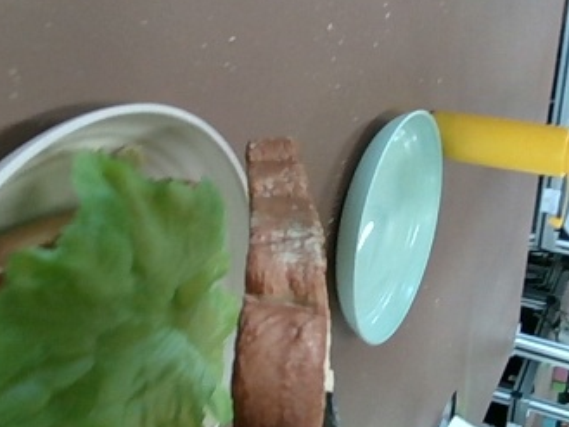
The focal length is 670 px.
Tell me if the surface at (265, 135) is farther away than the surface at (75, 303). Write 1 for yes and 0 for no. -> 1
